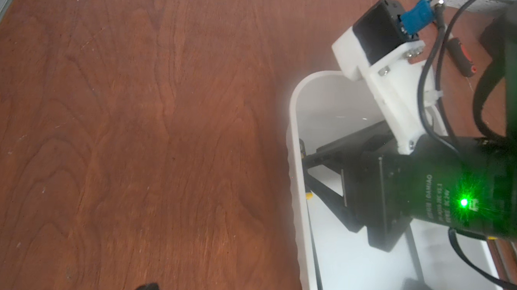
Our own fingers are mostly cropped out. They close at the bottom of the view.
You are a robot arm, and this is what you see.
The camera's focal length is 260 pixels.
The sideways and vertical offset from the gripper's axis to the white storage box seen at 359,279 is 73 mm to the right and 143 mm down.
